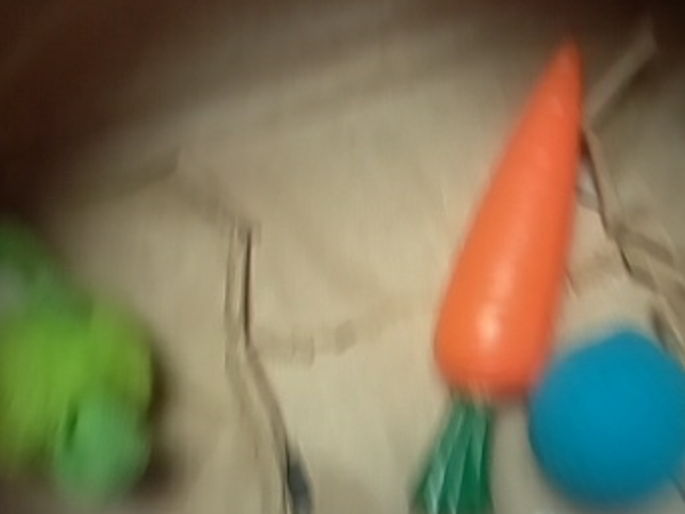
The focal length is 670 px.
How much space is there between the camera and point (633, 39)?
7.60 inches

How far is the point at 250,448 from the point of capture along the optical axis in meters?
0.178

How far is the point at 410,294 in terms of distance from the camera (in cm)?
18.5

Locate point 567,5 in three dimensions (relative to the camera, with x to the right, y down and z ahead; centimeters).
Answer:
(6.6, -7.5, 19.8)

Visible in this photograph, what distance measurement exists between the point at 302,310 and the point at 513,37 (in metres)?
0.103

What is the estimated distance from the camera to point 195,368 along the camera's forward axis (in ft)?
0.612

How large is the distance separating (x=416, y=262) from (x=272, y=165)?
0.173ft

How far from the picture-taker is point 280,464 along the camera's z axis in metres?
0.175

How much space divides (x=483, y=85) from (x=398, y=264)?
2.39 inches

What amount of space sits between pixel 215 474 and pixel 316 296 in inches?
2.20

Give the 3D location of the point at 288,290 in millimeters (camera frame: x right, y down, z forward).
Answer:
(-16, 9, 191)

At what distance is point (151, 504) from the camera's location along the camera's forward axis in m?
0.177

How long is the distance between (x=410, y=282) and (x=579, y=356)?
5.4 cm

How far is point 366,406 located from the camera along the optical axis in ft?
0.582

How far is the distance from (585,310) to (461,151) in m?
0.059

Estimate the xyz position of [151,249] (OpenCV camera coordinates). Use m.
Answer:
(-0.055, -0.002, 0.199)

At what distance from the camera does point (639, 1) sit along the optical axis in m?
0.193

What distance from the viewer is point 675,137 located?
186mm
